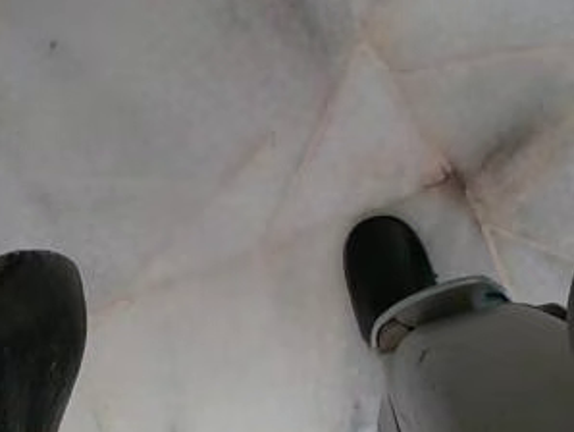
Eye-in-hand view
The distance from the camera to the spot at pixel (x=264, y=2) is 66.9 cm.
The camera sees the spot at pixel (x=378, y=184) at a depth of 65.9 cm.
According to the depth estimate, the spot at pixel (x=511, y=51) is 65.3 cm from the camera.
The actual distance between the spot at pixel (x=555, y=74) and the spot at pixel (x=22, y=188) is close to 46.5 cm.
